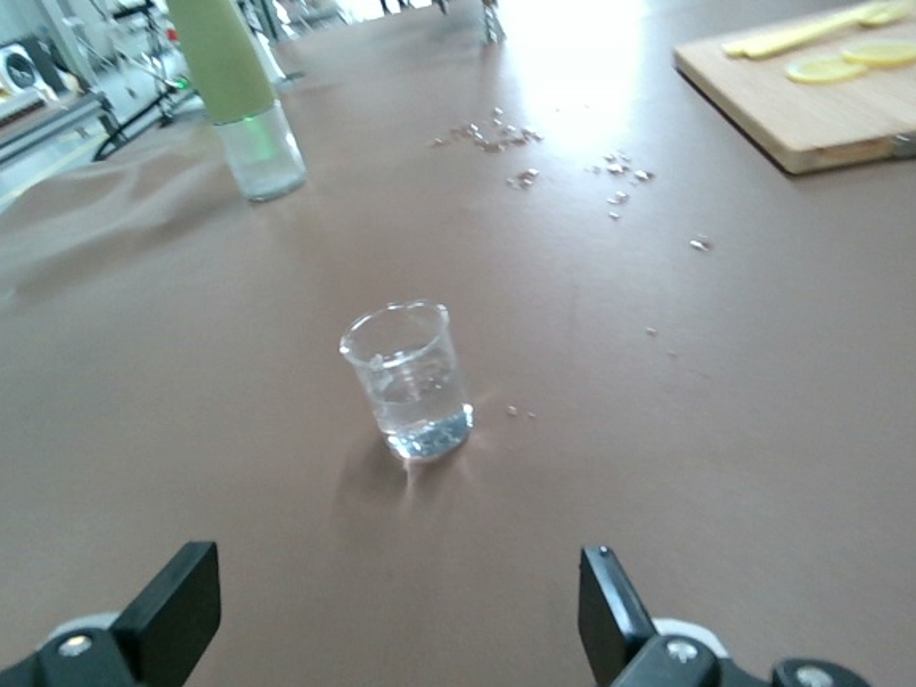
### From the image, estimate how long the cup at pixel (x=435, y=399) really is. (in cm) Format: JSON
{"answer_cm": 7.4}

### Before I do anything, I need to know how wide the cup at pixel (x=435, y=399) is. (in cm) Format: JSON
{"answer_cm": 4.2}

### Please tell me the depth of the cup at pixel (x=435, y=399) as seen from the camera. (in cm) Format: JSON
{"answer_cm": 27.1}

